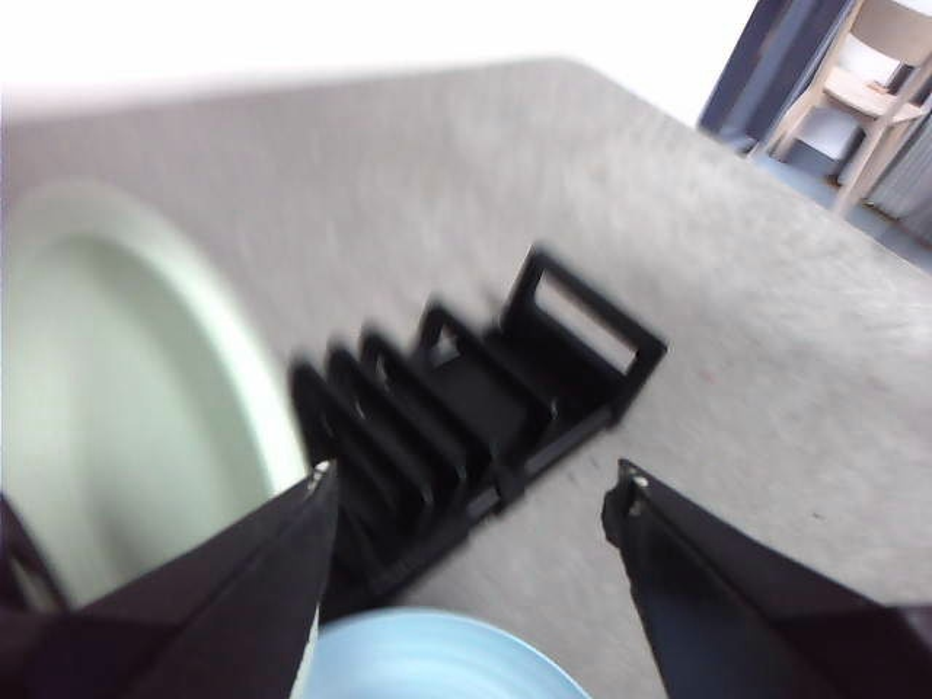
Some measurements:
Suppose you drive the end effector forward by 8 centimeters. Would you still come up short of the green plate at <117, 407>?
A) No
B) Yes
B
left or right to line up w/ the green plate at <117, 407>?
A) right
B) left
B
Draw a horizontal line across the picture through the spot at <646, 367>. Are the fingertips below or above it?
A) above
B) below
B
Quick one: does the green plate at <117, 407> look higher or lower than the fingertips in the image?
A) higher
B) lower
A
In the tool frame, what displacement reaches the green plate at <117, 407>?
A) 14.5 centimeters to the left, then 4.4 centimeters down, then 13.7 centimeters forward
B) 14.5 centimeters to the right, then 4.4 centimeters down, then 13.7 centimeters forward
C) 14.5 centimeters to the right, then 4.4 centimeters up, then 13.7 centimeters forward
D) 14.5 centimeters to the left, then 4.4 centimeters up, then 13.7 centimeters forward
A
